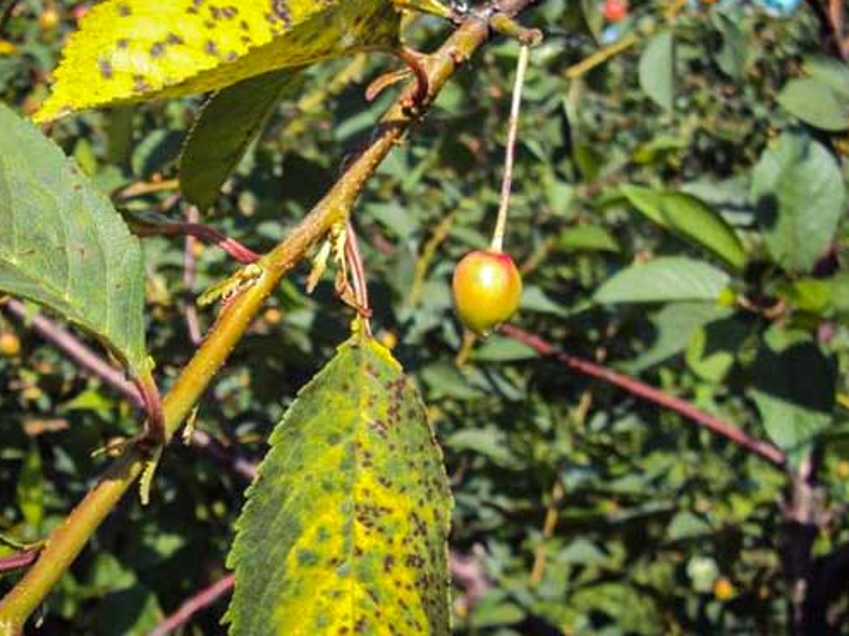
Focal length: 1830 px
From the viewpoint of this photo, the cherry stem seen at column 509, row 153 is 31cm away.
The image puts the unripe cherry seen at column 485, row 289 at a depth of 32cm.
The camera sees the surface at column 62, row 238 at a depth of 28cm.
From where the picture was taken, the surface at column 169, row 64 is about 26cm away.
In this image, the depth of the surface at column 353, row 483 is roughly 28cm.
